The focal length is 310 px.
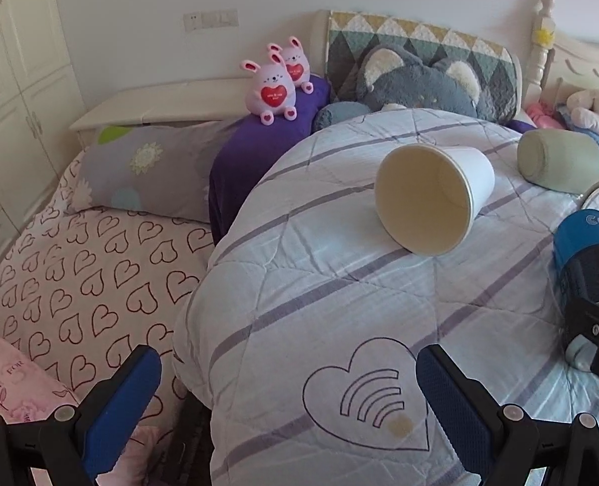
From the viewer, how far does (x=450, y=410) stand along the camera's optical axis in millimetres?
79

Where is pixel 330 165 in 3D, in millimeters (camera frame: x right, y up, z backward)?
(28, 70, -273)

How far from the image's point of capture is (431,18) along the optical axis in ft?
2.749

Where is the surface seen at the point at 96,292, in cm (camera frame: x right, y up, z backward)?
(-53.9, -12.5, -68.5)

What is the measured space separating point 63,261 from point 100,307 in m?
0.272

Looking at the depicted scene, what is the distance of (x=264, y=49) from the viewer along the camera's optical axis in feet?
3.585

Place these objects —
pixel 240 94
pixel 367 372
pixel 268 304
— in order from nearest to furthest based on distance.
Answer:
pixel 367 372
pixel 268 304
pixel 240 94

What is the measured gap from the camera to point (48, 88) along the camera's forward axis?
1096 mm

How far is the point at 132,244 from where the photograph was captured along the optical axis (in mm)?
794

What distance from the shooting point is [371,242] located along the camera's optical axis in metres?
0.208

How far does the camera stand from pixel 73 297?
26.43 inches

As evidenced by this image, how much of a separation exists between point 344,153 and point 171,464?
0.652 metres

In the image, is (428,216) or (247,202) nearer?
(428,216)

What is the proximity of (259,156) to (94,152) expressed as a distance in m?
0.766

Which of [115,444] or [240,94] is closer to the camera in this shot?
[115,444]

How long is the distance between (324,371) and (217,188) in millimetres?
517

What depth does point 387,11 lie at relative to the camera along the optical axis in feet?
2.858
